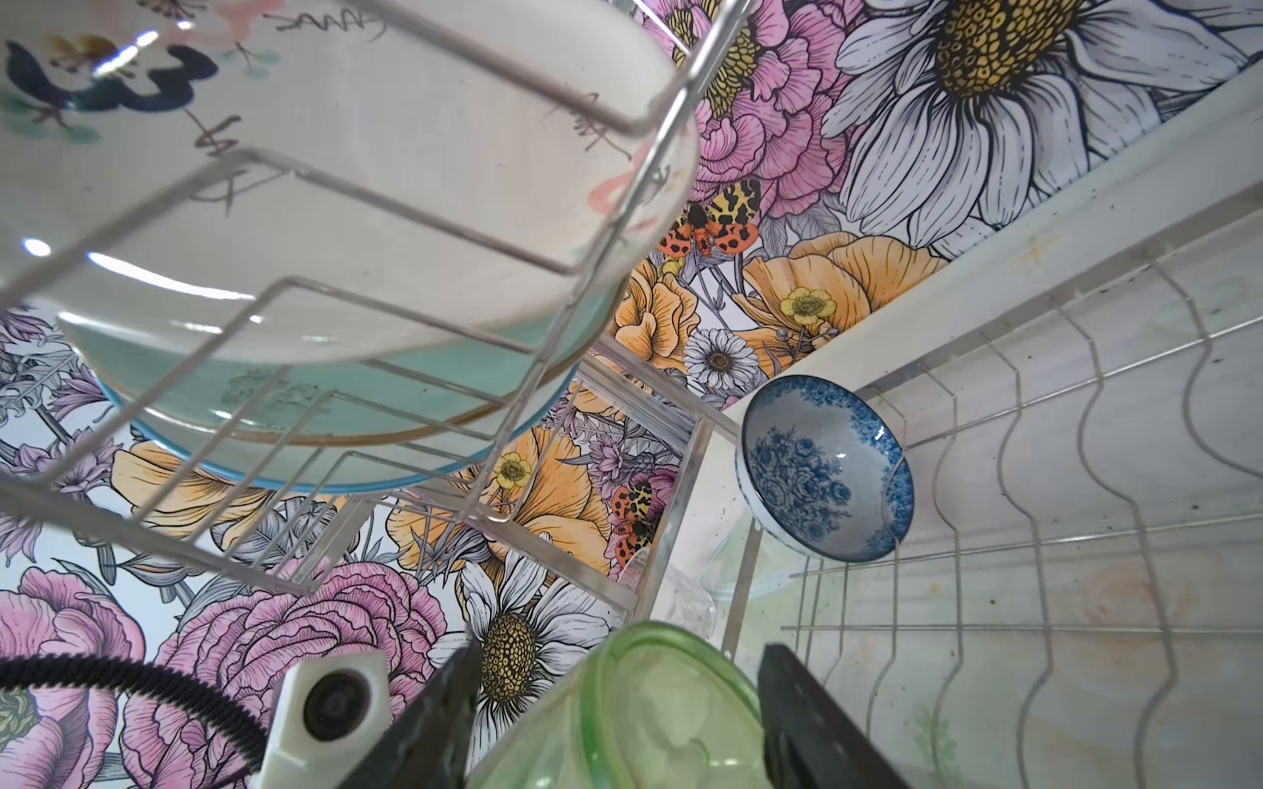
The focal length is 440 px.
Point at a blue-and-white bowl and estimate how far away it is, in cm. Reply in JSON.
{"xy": [819, 471], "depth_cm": 32.4}
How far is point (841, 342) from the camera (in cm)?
52.6
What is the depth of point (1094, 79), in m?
0.327
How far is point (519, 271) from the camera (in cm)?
10.1
